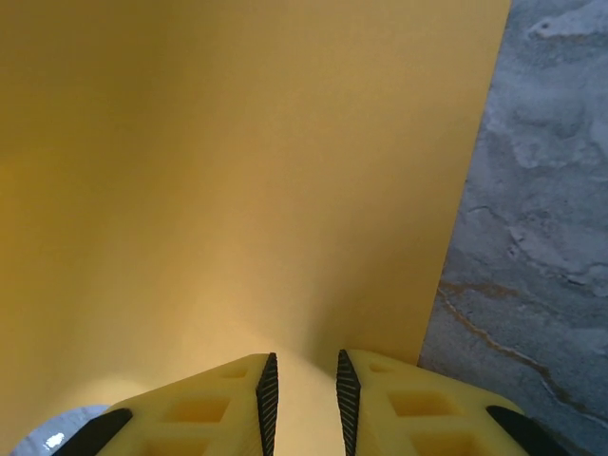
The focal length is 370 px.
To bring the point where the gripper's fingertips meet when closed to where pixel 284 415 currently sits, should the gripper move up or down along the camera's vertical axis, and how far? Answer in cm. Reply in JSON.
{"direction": "down", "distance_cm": 2.1}

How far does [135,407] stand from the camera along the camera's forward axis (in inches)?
2.57

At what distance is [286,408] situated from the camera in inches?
4.31

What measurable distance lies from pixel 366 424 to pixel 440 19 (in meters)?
0.076

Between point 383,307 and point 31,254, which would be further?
point 31,254

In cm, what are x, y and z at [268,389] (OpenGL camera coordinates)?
(-0.8, -3.6, -8.3)

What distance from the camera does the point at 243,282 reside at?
110 millimetres

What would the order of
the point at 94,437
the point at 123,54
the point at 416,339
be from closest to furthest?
1. the point at 94,437
2. the point at 416,339
3. the point at 123,54

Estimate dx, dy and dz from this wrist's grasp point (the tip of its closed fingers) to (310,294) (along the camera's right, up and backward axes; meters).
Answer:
(0.000, 0.018, -0.004)

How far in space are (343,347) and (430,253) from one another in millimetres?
34

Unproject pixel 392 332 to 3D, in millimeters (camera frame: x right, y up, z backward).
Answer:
(20, -25, -87)

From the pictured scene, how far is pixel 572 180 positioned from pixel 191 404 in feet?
0.265

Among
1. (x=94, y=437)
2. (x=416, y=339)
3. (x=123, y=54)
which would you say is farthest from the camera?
(x=123, y=54)

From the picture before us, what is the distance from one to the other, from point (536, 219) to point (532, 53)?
0.097ft

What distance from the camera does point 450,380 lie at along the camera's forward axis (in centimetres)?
7.2

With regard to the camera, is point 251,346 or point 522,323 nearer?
point 522,323

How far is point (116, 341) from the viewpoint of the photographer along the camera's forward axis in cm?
14.0

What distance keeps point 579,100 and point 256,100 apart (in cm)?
6.9

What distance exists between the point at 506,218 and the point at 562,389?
0.034 metres

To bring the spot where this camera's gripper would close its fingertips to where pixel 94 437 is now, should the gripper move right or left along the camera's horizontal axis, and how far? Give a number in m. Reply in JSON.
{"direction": "left", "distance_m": 0.033}

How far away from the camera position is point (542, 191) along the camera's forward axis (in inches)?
2.63

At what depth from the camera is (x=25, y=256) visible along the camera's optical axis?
0.124m

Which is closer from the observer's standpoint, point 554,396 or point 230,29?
point 554,396

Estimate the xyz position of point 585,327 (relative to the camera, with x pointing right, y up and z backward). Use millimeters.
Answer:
(51, -18, -66)

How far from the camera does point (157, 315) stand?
132mm

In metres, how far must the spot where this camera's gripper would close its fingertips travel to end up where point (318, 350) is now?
0.007

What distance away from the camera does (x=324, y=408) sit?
0.102m
